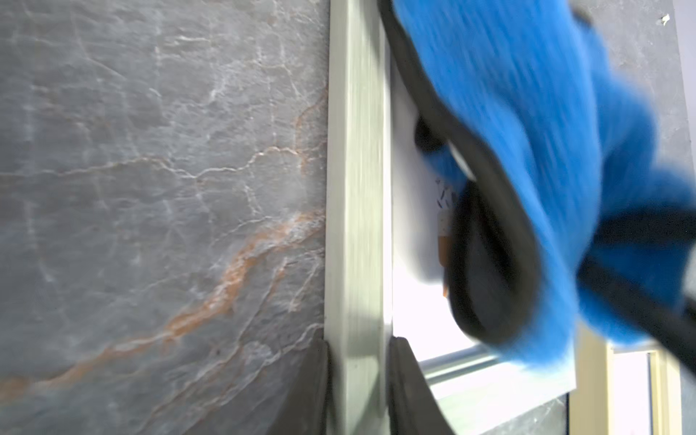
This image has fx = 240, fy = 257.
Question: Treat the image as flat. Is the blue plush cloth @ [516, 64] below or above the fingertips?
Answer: above

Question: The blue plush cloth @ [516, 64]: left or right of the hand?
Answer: right

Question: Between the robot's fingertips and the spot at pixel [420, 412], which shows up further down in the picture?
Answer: the spot at pixel [420, 412]

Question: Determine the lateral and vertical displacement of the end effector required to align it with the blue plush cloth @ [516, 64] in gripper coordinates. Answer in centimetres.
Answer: 5.2 cm to the right; 9.3 cm up

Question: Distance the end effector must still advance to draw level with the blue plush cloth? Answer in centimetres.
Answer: about 2.5 cm

